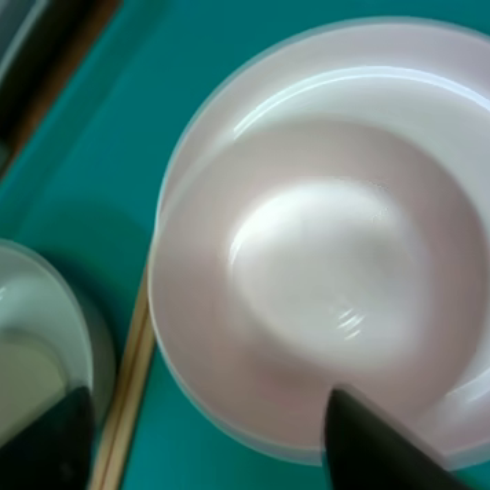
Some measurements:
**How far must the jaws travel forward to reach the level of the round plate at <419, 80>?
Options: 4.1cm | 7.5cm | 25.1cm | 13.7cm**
13.7cm

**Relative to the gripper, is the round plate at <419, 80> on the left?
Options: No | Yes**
No

